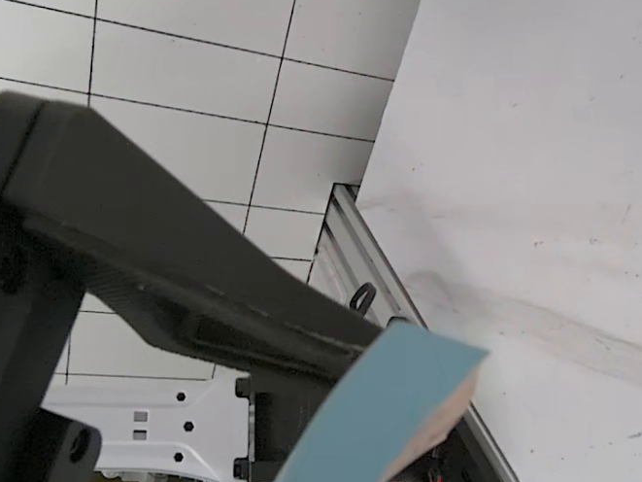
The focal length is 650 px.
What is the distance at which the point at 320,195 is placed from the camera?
73.0cm

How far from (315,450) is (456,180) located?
43.8 centimetres

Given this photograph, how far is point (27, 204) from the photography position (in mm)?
100

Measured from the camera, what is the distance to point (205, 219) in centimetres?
11.4

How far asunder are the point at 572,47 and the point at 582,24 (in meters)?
0.012

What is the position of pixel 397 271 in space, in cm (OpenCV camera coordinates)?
(6.5, 2.8, 57.3)

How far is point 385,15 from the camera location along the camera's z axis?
0.651m

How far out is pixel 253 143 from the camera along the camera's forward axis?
682mm

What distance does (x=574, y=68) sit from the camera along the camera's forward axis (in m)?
0.402

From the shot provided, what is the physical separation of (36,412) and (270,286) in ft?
0.164

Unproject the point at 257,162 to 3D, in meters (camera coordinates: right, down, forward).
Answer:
(-0.069, -0.073, 0.693)

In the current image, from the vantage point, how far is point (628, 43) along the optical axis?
36.7 centimetres

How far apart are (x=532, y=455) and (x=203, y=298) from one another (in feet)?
1.083

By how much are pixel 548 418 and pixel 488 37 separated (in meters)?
0.258

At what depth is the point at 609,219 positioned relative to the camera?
36.1 centimetres

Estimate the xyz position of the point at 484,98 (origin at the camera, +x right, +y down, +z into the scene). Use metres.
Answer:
(0.115, -0.092, 0.487)

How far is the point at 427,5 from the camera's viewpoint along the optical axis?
586 millimetres

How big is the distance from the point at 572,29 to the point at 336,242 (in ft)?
1.114
